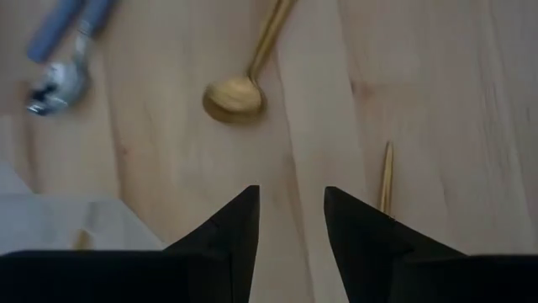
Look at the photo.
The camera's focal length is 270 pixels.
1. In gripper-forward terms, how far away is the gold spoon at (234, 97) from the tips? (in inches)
3
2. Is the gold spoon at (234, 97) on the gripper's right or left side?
left
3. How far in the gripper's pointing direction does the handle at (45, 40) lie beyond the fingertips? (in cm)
14
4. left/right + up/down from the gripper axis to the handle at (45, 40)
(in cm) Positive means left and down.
+19, -7
